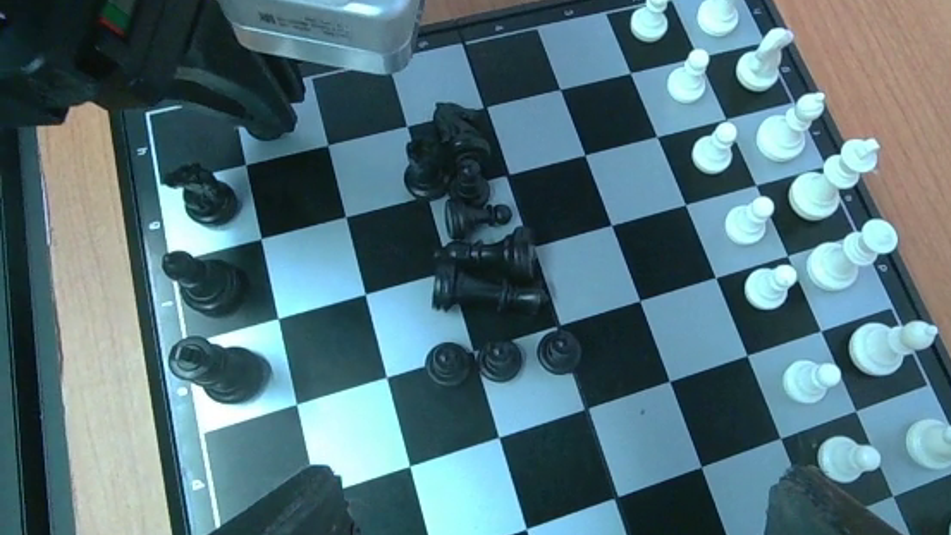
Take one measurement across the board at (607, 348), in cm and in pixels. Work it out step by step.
Actual size ≈ 27.9 cm
Endpoints: (166, 474), (903, 265)
Apparent size = √((903 − 166)² + (474 − 265)²) = 766 px
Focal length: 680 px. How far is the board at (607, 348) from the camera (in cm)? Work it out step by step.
Distance from the camera = focal length × actual size ÷ apparent size = 680 × 27.9 ÷ 766 = 24.8 cm
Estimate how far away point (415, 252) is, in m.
0.251
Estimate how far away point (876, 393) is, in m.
0.249
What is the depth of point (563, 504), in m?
0.228
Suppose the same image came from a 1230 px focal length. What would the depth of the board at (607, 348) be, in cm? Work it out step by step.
Distance from the camera = focal length × actual size ÷ apparent size = 1230 × 27.9 ÷ 766 = 44.8 cm
